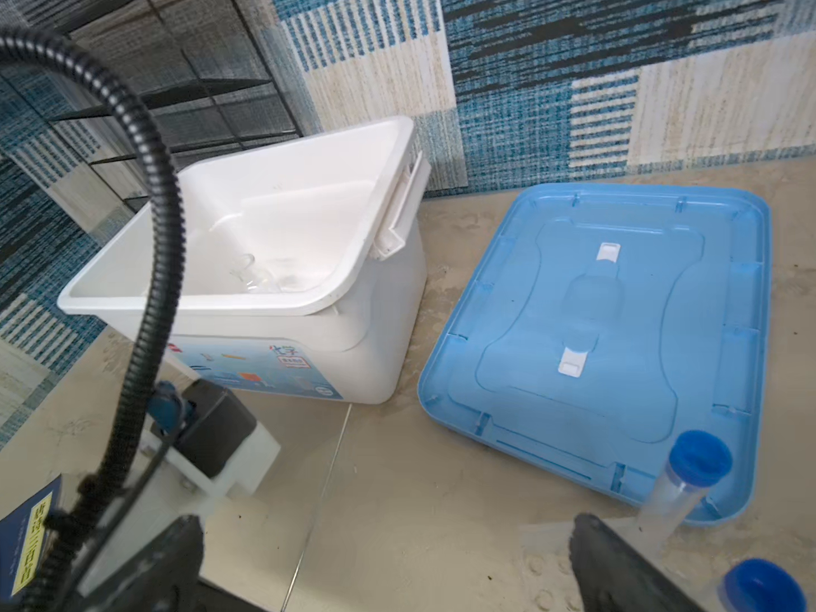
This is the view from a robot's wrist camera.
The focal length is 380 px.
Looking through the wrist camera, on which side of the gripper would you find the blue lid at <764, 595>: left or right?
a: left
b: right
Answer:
b: right
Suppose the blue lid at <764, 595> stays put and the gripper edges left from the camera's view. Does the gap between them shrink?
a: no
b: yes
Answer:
a: no
